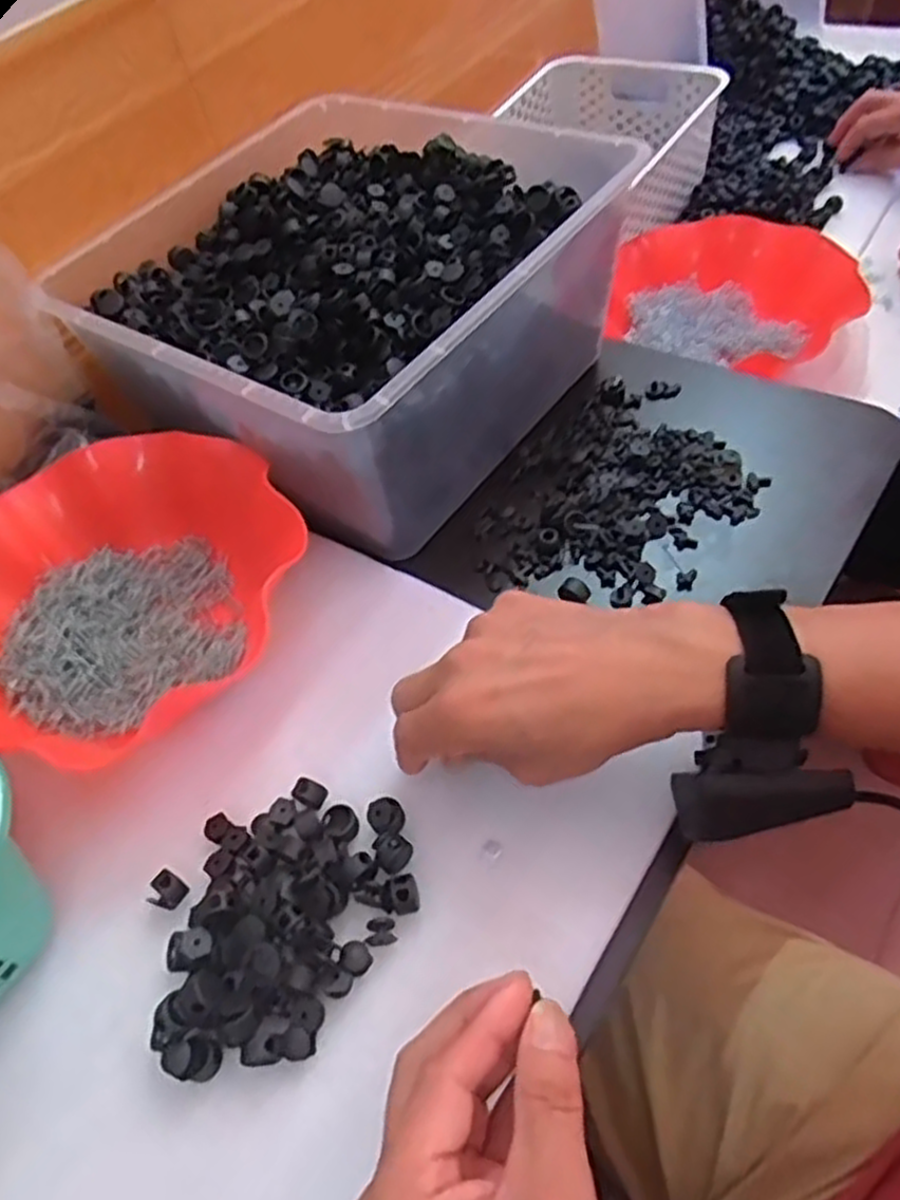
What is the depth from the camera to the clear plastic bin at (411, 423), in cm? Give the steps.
Edge pixels: (648, 147), (306, 517)
True size across the line of sight ≈ 34.2 cm
Apparent size = √((648 − 306)² + (517 − 147)²) = 504 px
Focal length ≈ 800 px
Depth = focal length × true size ÷ apparent size = 800 × 34.2 ÷ 504 = 54.3 cm
